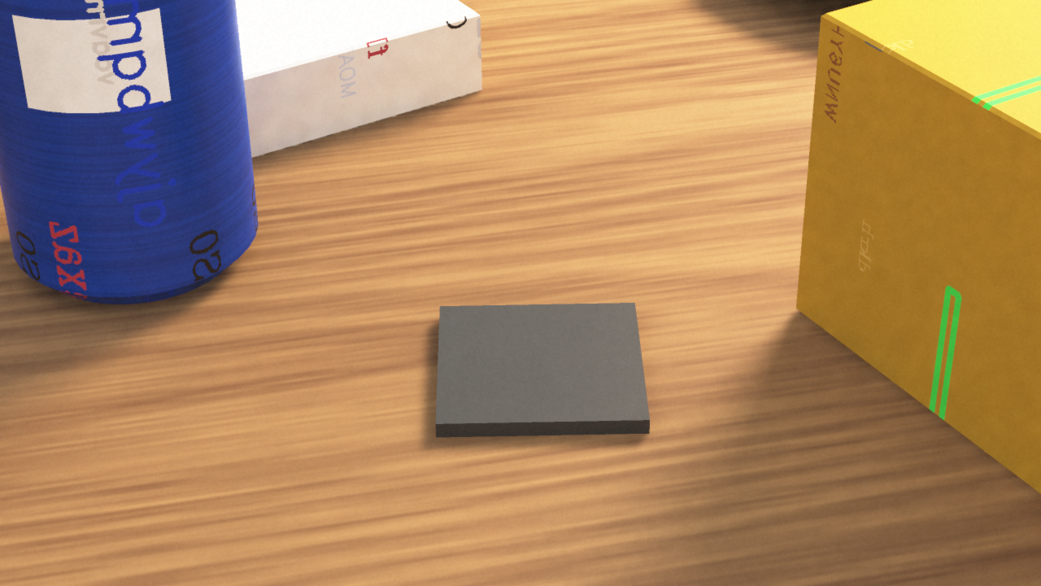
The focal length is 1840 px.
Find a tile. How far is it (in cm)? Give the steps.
Location: (540, 370)
Opposite edges: (437, 371), (643, 368)
Apparent size = sqrt((643 - 437)^2 + (371 - 368)^2) = 206 px
Physical size ≈ 4.7 cm
Distance = focal length * physical size / apparent size = 1840 * 4.7 / 206 = 42.0 cm
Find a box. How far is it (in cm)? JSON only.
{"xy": [350, 63], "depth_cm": 52.0}
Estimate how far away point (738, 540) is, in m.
0.378
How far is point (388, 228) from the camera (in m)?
0.484
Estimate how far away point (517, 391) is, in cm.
41.6
